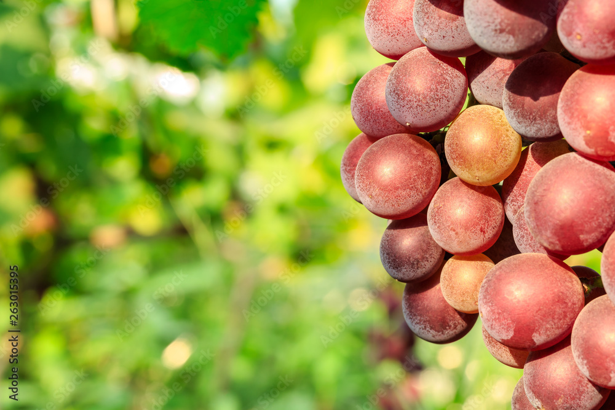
When the spot at (375, 108) and the spot at (606, 104) are compared by distance to the camera, the closer is the spot at (606, 104).
The vector from the spot at (495, 33) to the red grape near (530, 301) has a length of 6.1 centimeters.
The depth of the spot at (523, 34) is 14.1 centimeters.
